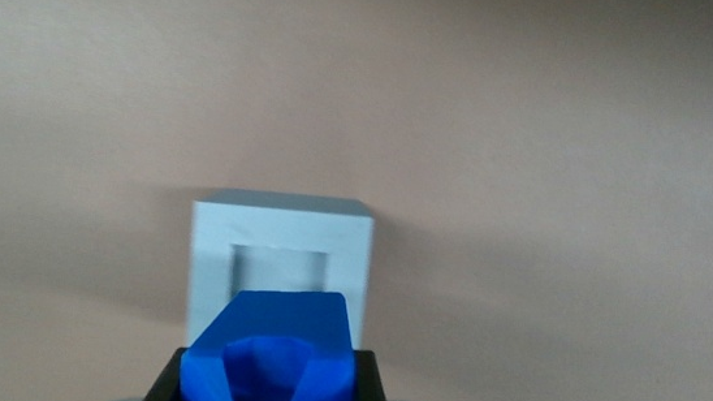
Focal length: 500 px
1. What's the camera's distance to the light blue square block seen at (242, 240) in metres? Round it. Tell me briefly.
Measured from the camera, the light blue square block seen at (242, 240) is 0.26 m away.
